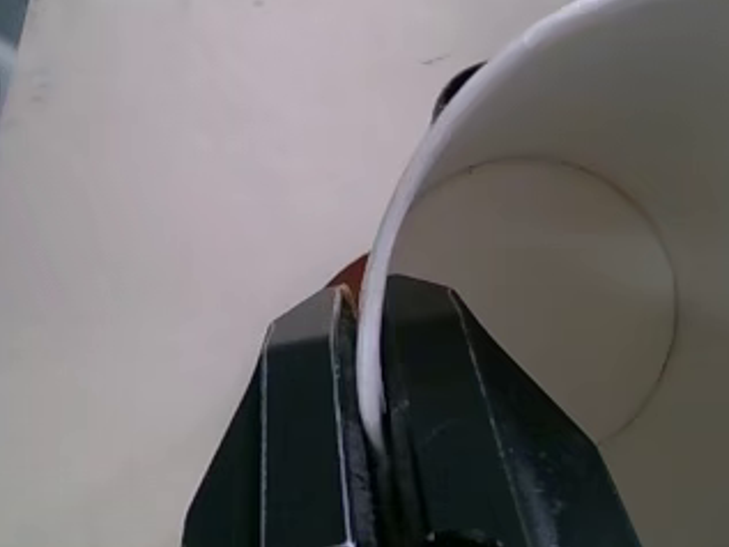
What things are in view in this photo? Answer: A white cup, dark gripper fingers holding its rim, and a pale surface are in view, with bits of something dark and something reddish-brown partly hidden behind the cup.
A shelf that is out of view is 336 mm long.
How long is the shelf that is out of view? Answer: 336 mm
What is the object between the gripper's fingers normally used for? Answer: It is normally used for holding drinks.
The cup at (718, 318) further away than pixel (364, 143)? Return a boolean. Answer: false
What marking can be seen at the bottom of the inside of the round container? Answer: A thin, darker circular line runs around the edge of its base.
